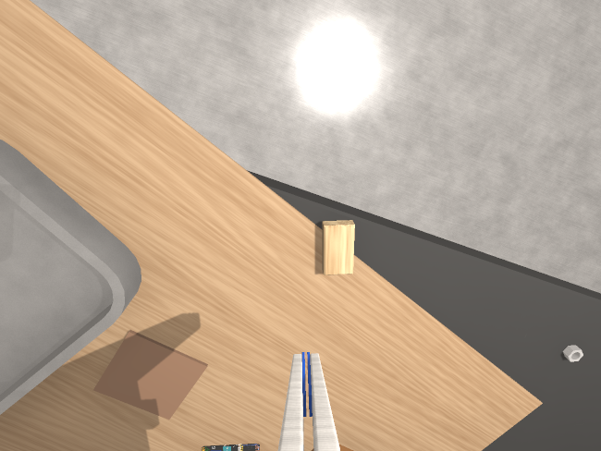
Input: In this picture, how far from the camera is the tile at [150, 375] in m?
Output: 0.296 meters
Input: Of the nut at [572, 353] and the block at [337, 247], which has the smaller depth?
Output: the block
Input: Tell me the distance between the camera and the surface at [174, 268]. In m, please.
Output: 0.265 meters
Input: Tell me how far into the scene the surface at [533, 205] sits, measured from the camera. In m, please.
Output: 1.029 meters
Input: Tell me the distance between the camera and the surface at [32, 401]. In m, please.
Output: 0.303 meters
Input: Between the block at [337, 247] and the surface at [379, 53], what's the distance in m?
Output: 0.771 meters
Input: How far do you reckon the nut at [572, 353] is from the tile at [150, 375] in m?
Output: 0.371 meters
